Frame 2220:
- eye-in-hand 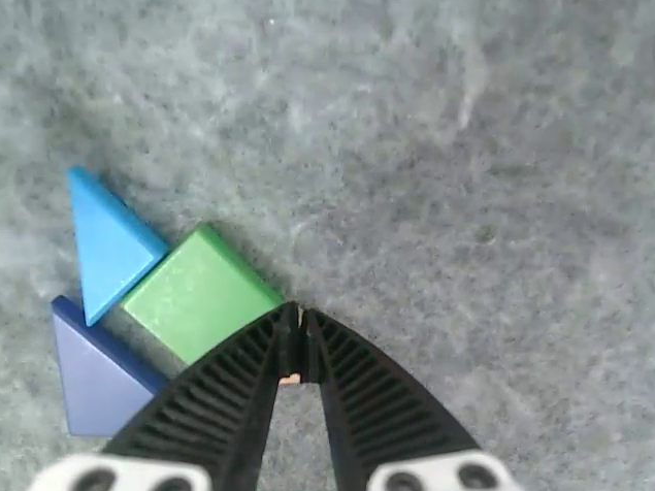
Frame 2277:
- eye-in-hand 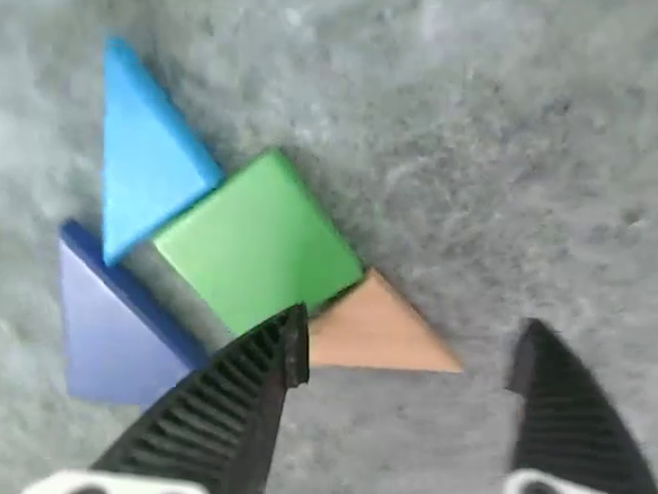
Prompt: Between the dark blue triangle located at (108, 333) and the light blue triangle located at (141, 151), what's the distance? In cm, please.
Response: 4.8 centimeters

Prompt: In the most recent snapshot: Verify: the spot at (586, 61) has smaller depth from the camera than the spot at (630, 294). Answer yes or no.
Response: yes

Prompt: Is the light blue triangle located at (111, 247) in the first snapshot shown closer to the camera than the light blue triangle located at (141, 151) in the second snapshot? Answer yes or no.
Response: no

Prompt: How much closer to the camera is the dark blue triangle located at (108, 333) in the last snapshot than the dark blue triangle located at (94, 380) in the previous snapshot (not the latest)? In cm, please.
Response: 2.1 centimeters

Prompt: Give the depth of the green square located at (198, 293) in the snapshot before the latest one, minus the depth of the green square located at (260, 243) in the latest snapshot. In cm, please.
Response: 2.3 centimeters

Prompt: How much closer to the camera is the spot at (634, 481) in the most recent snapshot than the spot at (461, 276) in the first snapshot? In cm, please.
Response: 7.3 centimeters

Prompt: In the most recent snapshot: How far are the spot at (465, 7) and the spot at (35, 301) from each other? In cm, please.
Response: 12.7 centimeters

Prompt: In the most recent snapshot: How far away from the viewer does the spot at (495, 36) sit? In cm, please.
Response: 10.6 centimeters

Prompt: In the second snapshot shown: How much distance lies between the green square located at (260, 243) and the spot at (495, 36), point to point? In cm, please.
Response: 6.8 centimeters

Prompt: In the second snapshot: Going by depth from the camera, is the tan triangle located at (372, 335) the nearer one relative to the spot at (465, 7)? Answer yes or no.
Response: no

